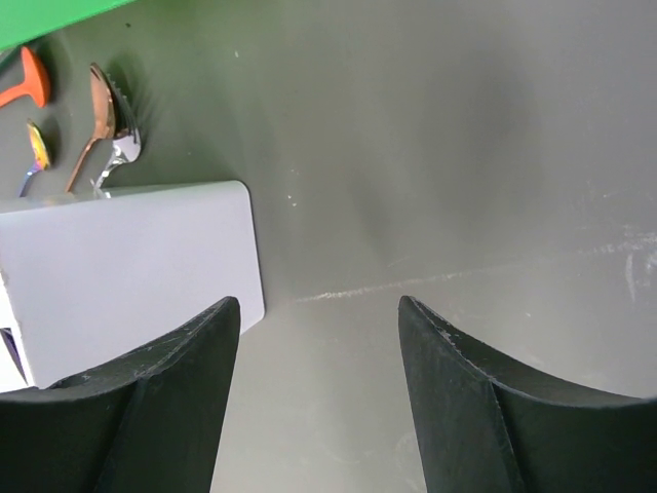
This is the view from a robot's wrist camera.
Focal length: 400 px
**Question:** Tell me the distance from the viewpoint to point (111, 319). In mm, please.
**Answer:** The camera is 163 mm from point (111, 319).

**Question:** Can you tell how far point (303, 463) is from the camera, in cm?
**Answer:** 28.2 cm from the camera.

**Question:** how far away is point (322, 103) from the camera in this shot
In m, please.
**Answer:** 0.206 m from the camera.

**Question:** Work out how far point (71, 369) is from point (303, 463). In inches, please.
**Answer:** It comes to 7.4 in.

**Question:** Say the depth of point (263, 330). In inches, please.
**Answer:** It's about 10.5 in away.

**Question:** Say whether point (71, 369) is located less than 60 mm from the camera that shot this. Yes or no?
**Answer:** No

